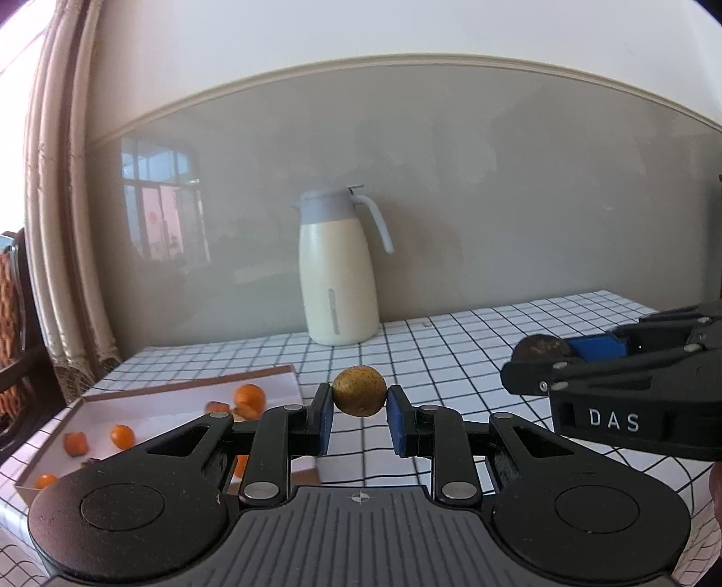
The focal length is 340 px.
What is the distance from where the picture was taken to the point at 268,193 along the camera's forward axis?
64.8 centimetres

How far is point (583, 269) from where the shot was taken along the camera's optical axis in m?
0.69

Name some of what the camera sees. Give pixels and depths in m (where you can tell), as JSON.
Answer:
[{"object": "shallow brown-rimmed tray", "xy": [271, 374], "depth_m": 0.424}, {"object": "dark fruit", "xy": [542, 349], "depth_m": 0.170}, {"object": "curtain", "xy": [68, 226]}, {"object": "small yellow-brown round fruit", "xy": [360, 391], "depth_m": 0.142}]

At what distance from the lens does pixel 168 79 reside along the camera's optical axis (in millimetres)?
573

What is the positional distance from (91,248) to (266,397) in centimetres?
63.0

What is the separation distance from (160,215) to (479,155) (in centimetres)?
71.8

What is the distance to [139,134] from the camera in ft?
1.97

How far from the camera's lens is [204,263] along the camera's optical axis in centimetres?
68.1

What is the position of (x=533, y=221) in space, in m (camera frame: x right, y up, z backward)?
(0.387, 0.200, -0.665)

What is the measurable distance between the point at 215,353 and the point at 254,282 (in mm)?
171

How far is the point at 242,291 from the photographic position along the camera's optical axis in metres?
0.70

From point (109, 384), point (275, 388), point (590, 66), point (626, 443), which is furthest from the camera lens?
point (590, 66)

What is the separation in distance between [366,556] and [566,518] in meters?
0.04

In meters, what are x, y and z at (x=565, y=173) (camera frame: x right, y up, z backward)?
(0.479, 0.323, -0.635)

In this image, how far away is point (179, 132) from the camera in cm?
60.7

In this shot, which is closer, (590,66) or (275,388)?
(275,388)

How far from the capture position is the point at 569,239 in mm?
673

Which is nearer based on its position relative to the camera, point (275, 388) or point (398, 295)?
point (275, 388)
